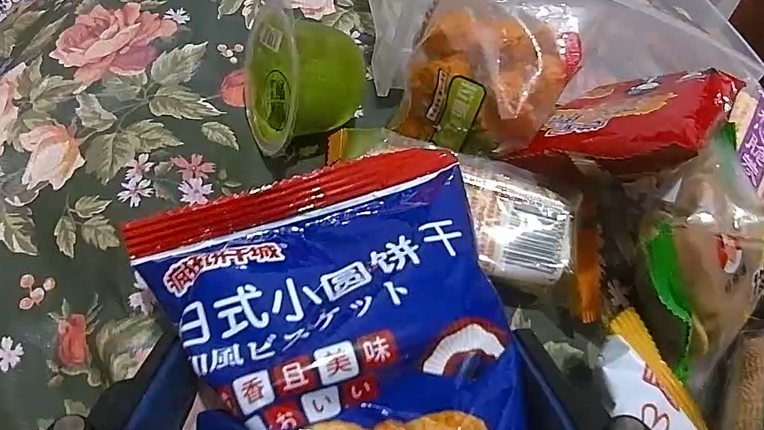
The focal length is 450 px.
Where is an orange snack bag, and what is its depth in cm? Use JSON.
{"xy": [490, 71], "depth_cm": 14.2}
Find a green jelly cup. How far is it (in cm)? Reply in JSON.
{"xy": [306, 78], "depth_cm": 15.4}
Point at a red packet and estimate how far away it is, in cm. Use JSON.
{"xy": [629, 115], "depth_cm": 12.7}
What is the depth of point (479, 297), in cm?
9.7
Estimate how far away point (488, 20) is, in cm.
14.6
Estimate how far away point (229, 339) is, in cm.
8.6
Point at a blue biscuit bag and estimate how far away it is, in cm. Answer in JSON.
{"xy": [343, 350], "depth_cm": 8.5}
